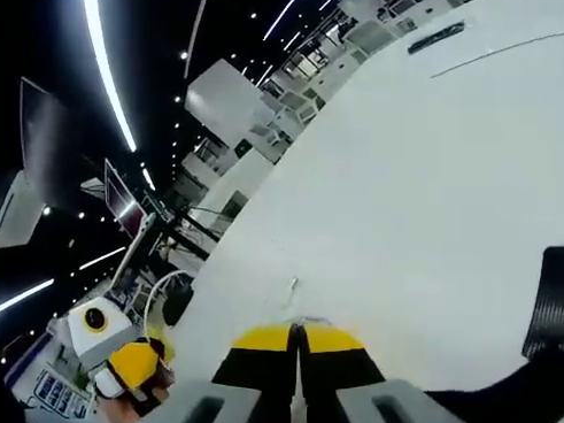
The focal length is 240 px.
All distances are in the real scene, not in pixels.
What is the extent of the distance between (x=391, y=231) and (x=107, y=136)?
4.314m

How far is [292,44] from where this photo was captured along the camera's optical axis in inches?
183.03

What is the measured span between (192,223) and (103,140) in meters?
3.040

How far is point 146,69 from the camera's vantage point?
277.3cm

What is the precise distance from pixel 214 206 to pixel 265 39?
4.810m

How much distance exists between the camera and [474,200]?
10.0 cm

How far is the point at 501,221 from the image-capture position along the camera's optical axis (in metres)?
0.079

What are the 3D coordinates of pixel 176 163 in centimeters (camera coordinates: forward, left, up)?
(509.5, 241.1, 109.3)

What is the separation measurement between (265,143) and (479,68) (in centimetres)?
437.3

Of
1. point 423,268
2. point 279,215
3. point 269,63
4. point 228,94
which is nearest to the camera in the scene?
point 423,268

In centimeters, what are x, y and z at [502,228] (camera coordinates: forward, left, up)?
(7.7, -10.1, -0.7)

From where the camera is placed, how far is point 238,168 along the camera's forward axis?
6.697 feet

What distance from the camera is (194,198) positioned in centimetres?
519.9

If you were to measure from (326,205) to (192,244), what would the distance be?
0.781m

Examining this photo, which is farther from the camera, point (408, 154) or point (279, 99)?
point (279, 99)

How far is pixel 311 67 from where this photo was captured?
4795 millimetres

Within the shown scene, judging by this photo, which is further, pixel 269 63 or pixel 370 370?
pixel 269 63

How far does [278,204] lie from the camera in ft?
1.220

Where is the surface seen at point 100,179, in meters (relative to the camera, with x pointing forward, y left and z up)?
(0.745, 0.707, 0.129)

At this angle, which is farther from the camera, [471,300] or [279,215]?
[279,215]

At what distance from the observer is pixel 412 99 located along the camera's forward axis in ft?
0.789

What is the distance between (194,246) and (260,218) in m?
0.603

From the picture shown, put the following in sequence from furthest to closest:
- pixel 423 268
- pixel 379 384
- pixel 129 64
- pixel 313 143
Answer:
pixel 129 64 > pixel 313 143 > pixel 423 268 > pixel 379 384
